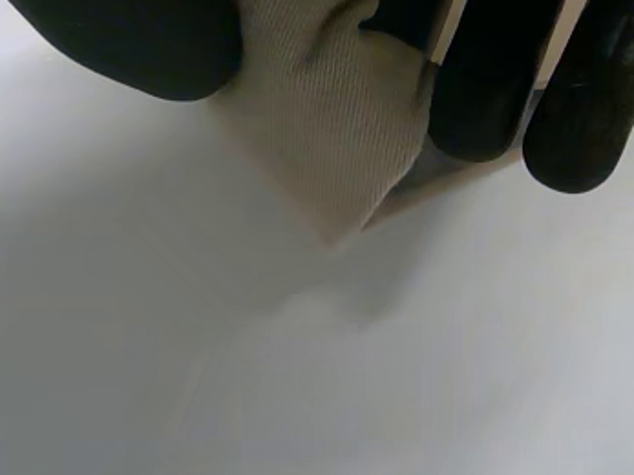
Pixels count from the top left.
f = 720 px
**Question:** Need depth of the spot at pixel 137,353 from the camera.
**Answer:** 17.7 centimetres

**Question:** what depth is the spot at pixel 424,401 at
**Answer:** 19.4 centimetres

**Question:** How far is the spot at pixel 523,450 away from the spot at pixel 534,422?
**Answer:** 0.8 centimetres

**Question:** Please report the distance between the lens and the spot at pixel 534,422.
**Answer:** 20.2 centimetres

**Question:** Could you estimate how far the spot at pixel 179,125 is from the camera?
**Answer:** 19.1 centimetres

**Question:** The spot at pixel 50,408 nearer to the lens than the spot at pixel 523,450?
**Answer:** Yes

